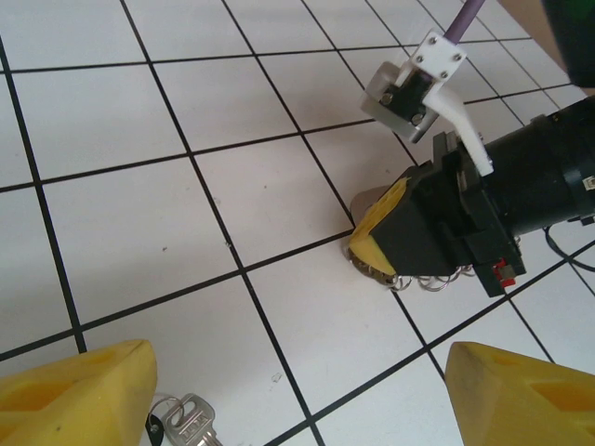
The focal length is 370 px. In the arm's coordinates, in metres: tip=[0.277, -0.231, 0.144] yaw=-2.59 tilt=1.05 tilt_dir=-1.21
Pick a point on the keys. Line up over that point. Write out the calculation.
Keys: at (191, 423)
Where the gripper would land: (221, 407)
Offset right in the picture: about -0.015 m
Offset up in the picture: about -0.007 m
Picture right, in the arm's axes = (cos(yaw), sin(yaw)) = (cos(-2.59), sin(-2.59)) = (-0.852, -0.524)
Picture up, in the arm's axes = (-sin(yaw), cos(yaw)) = (0.524, -0.852)
Move = offset right * picture right + offset up * picture up = -0.015 * (-0.852, -0.524) + (-0.007) * (0.524, -0.852) = (0.009, 0.014) m
Goal = tip + move = (0.277, -0.231) + (0.009, 0.014) = (0.286, -0.217) m
Length of the move = sqrt(0.009^2 + 0.014^2) = 0.017 m
Lined up before the move (within 0.02 m)? 0.017 < 0.02, so yes
